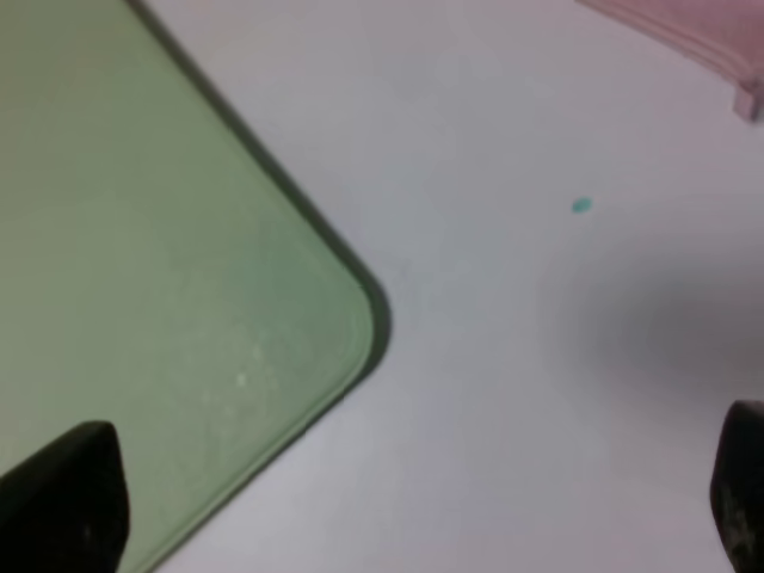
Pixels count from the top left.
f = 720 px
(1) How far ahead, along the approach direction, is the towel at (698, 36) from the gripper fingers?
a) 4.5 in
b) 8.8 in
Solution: b)
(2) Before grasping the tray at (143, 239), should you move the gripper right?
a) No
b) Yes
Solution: a)
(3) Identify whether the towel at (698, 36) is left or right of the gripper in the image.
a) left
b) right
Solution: b)
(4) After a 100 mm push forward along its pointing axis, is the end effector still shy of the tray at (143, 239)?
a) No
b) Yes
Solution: b)
